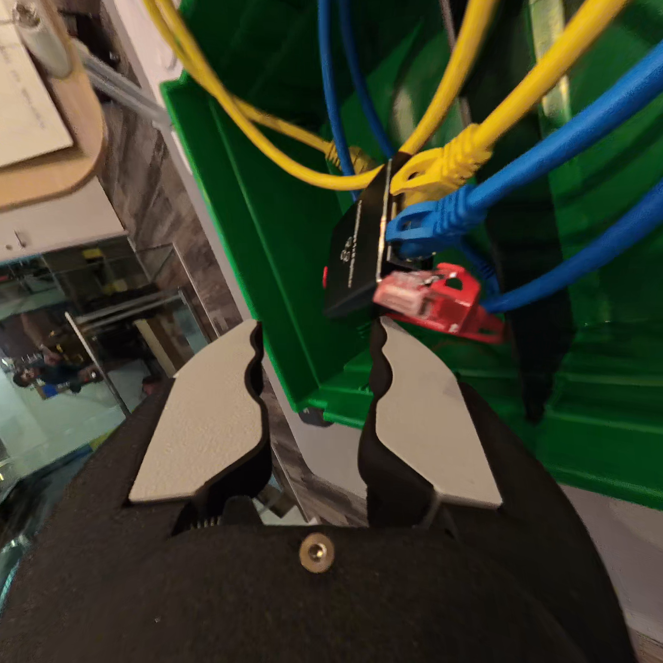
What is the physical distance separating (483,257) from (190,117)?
186 mm

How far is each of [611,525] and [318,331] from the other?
8.89 inches

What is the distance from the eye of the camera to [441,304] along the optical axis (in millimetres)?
91

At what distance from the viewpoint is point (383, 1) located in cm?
15.8

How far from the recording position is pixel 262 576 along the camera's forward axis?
0.147ft

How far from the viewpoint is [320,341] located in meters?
0.227

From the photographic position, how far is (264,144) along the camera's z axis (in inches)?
6.02

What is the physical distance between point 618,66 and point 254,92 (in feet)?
0.584

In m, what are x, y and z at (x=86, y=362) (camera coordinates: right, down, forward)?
(-2.211, 0.287, 2.640)

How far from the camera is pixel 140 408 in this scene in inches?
3.07

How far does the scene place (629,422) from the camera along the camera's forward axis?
0.331 ft

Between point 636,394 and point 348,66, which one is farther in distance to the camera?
point 348,66

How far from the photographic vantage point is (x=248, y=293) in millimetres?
197

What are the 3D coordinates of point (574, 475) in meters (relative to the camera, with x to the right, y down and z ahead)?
(0.075, 0.045, 0.094)

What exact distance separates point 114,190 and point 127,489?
3.964 metres

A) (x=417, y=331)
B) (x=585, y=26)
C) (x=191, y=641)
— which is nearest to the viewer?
(x=191, y=641)

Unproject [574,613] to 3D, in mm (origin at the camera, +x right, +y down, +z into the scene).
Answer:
(38, 44, 46)

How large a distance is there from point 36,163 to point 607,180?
0.302m

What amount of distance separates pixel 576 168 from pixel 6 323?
146.14 inches

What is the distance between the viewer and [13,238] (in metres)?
2.803

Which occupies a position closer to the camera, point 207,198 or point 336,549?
point 336,549

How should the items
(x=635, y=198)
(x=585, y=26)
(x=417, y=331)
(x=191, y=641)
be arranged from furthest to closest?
(x=417, y=331) → (x=635, y=198) → (x=585, y=26) → (x=191, y=641)

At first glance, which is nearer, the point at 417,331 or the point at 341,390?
the point at 341,390
